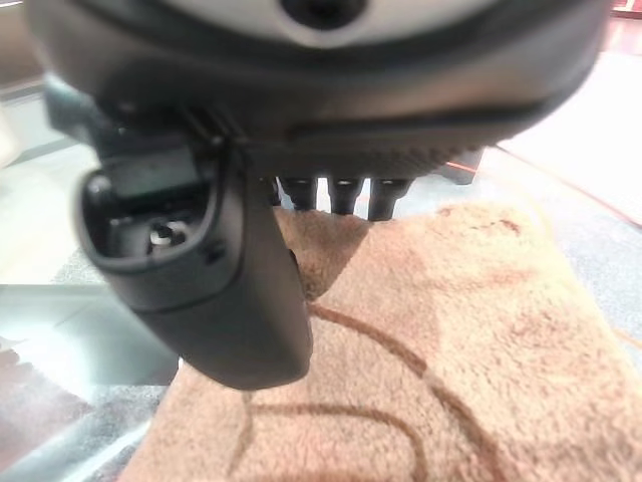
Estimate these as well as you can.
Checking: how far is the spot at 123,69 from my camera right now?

0.044 m from the camera.

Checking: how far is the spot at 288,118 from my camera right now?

0.051 m from the camera.

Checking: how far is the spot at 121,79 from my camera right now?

0.045 m from the camera.

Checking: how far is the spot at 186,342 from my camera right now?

0.063 m from the camera.

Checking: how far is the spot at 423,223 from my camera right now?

0.188 m from the camera.

